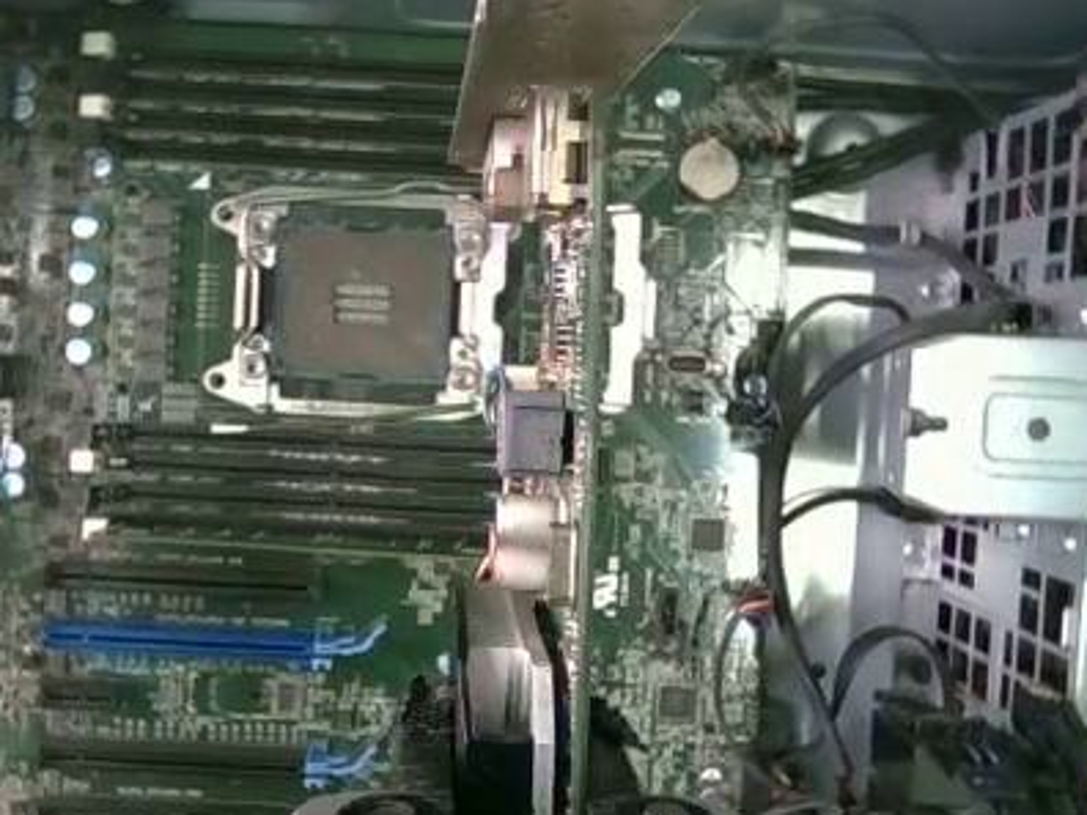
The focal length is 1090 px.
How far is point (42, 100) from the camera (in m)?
0.36
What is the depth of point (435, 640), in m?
0.37
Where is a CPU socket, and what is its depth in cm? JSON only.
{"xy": [366, 294], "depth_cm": 36.2}
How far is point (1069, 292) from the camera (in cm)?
30.7
